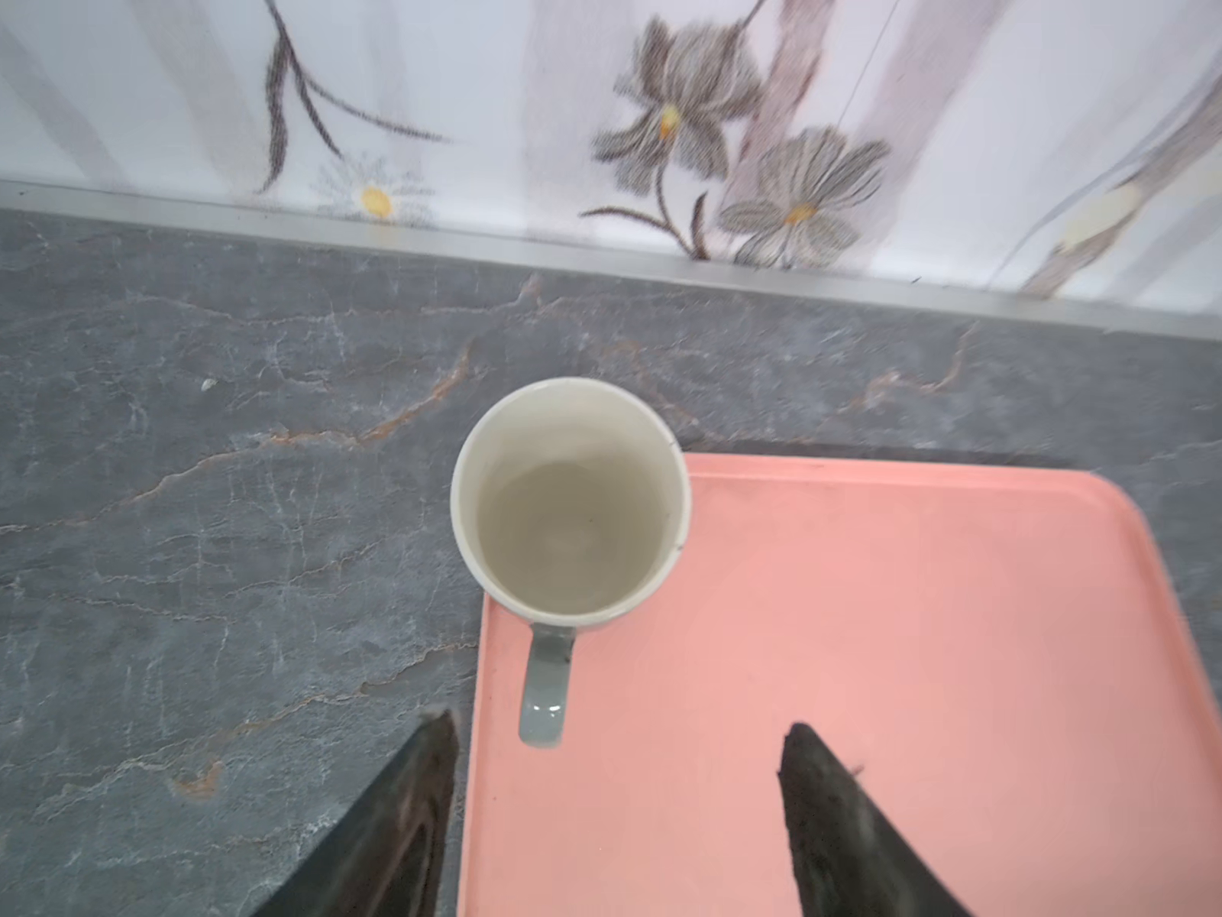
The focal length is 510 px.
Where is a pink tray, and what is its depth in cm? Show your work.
Location: (945, 613)
Opposite edges: (477, 686), (1207, 686)
Size in pixels = 1207 - 477 = 730 px
Real size ≈ 38.2 cm
Depth = focal length * real size / size in pixels = 510 * 38.2 / 730 = 26.7 cm
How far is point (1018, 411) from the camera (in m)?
0.34
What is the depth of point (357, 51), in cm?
27.0
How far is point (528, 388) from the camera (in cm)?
18.2
